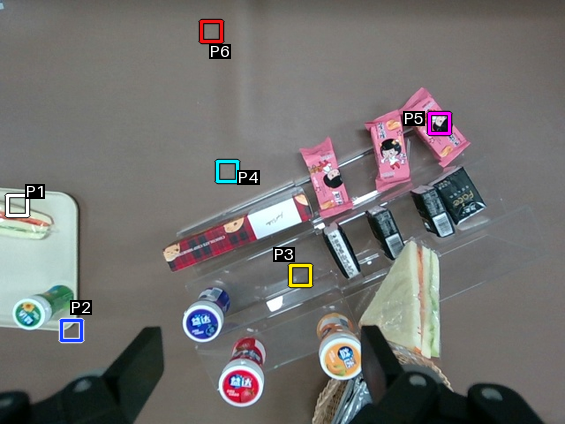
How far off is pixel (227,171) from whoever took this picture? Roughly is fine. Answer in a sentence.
The z-distance from the camera to pixel (227,171) is 62 centimeters.
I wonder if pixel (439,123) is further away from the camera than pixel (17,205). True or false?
false
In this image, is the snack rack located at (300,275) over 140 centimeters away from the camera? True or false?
false
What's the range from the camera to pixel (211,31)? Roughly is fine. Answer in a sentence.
Seen from the camera, pixel (211,31) lies at a depth of 60 centimeters.
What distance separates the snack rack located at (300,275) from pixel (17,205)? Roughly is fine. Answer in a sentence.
Between the snack rack located at (300,275) and pixel (17,205), the distance is 55 centimeters.
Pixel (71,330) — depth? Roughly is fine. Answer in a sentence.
The photo places pixel (71,330) at a depth of 66 centimeters.
